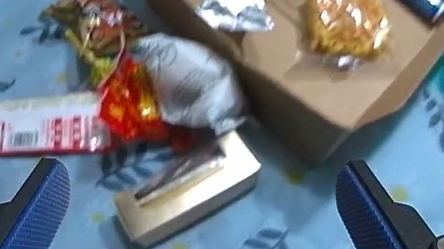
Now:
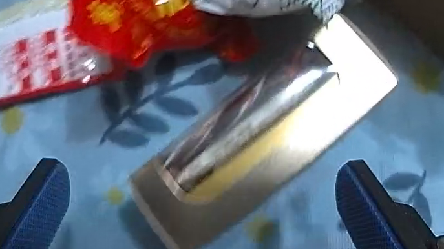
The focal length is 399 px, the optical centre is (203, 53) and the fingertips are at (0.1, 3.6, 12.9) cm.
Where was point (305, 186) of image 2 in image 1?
[209, 227]
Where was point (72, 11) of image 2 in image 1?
[102, 107]
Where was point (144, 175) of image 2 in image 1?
[121, 196]
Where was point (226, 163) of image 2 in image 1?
[164, 196]
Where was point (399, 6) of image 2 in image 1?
[279, 132]
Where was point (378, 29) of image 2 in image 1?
[264, 143]
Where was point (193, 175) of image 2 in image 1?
[146, 201]
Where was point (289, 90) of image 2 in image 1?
[202, 167]
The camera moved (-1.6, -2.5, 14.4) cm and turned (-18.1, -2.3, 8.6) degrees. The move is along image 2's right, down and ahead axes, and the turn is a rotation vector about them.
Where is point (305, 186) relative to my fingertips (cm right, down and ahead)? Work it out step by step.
Match in image 1: (209, 227)
Lens distortion: too large to triangulate
Estimated depth ≈ 16.8 cm
Right of the camera ≈ 4.6 cm
Down from the camera ≈ 6.0 cm
Offset = (right, down, depth) - fingertips = (4.6, 6.0, 16.8) - (0.1, 3.6, 12.9) = (4.5, 2.4, 3.9) cm
Between the fingers? no
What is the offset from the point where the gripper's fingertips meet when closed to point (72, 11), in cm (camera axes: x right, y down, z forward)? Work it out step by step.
Match in image 1: (102, 107)
Lens distortion: small
With the camera's turn undone = (102, 107) rotated by (18.1, 2.3, -8.6) degrees = (118, -6)
Parallax in x = 118 - 72 = 46 px
Pixels from centre = 118 - 203 = -85 px
Depth = (focal length · move right - pixels from centre · move ahead) / parallax = (399 · (-1.6) - (-85) · 14.4) / 46 = (-638.4 - (-1224)) / 46 = 585.6 / 46 = 12.7 cm
Right of the camera = (x - centre x) · depth / focal length = (72 - 203) · 12.7 / 399 = -4.2 cm
Down from the camera = (y - centre y) · depth / focal length = (11 - 53) · 12.7 / 399 = -1.3 cm
Offset = (right, down, depth) - fingertips = (-4.2, -1.3, 12.7) - (0.1, 3.6, 12.9) = (-4.3, -4.9, -0.2) cm
Between the fingers? no
